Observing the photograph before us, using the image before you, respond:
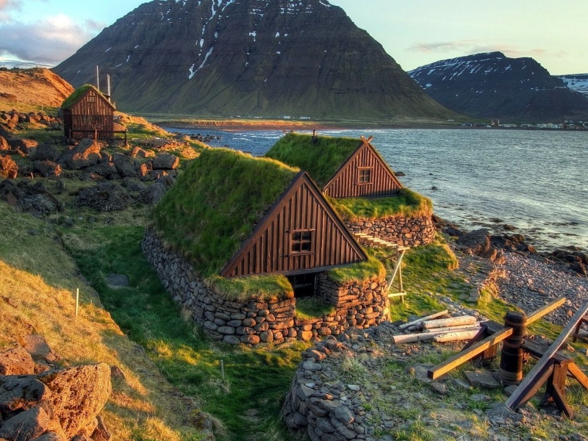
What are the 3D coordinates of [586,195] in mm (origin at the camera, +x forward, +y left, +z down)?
(69707, -40804, -3438)

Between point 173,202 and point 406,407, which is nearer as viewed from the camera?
point 406,407

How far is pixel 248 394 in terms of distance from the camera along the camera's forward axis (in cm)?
1408

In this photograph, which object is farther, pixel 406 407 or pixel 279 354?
pixel 279 354

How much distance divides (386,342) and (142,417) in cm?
737

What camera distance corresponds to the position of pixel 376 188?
1283 inches

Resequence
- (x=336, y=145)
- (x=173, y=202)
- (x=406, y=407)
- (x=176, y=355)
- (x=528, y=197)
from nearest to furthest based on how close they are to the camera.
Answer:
(x=406, y=407) < (x=176, y=355) < (x=173, y=202) < (x=336, y=145) < (x=528, y=197)

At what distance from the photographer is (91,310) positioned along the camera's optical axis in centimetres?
1687

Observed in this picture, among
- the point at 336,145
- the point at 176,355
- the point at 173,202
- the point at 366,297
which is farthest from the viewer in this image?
the point at 336,145

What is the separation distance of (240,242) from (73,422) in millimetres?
10170

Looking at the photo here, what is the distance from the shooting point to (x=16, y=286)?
1565 cm

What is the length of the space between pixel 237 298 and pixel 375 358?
513 centimetres

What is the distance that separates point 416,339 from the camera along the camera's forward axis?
49.0 feet

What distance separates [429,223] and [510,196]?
4051cm

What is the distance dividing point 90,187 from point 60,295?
19.0 m

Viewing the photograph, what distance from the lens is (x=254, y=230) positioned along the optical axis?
17574 mm

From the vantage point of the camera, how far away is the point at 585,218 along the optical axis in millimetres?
55827

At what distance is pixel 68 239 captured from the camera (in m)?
25.3

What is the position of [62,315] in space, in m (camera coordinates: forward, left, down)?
(15.00, 7.18, 2.96)

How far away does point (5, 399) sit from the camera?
296 inches

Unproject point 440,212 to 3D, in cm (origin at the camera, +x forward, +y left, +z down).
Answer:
(5407, -1602, -92)

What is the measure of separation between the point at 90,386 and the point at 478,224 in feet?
154

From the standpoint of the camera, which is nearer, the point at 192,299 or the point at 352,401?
the point at 352,401
